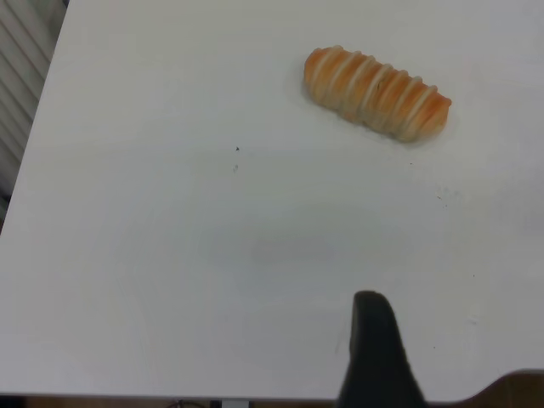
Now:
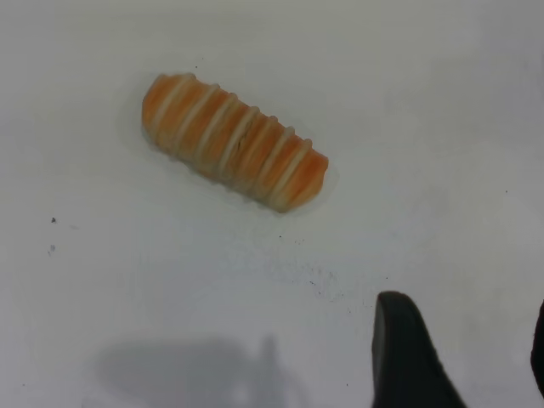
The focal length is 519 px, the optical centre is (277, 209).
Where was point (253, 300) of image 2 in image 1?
[391, 206]
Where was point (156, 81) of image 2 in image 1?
[313, 51]
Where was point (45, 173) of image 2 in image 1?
[234, 123]
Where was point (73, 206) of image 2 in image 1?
[253, 143]
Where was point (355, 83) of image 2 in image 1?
[469, 56]
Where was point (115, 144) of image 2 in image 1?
[282, 103]
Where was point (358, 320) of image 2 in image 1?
[482, 221]
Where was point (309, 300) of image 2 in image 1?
[439, 207]
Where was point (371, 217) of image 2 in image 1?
[489, 148]
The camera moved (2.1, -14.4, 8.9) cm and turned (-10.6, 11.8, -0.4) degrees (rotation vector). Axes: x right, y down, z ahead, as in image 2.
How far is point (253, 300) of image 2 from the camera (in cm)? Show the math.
Same point in image 1: (391, 206)
Lens distortion: small
With the camera's turn undone = (391, 206) rotated by (10.6, -11.8, 0.4) degrees = (283, 110)
Disparity in y = 110 - 300 = -190 px
Pixels from centre = 110 - 209 = -99 px
Depth = (focal length · move down - pixels from centre · move ahead) / disparity = (519 · (-14.4) - (-99) · 8.9) / (-190) = (-7473.6 - (-881.1)) / (-190) = -6592.5 / (-190) = 34.7 cm
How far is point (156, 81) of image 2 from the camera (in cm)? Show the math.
Same point in image 1: (313, 51)
Lens distortion: small
With the camera's turn undone = (313, 51) rotated by (10.6, -11.8, 0.4) degrees = (205, -64)
Disparity in y = -64 - 81 = -145 px
Pixels from centre = -64 - 209 = -273 px
Depth = (focal length · move down - pixels from centre · move ahead) / disparity = (519 · (-14.4) - (-273) · 8.9) / (-145) = (-7473.6 - (-2429.7)) / (-145) = -5043.9 / (-145) = 34.8 cm
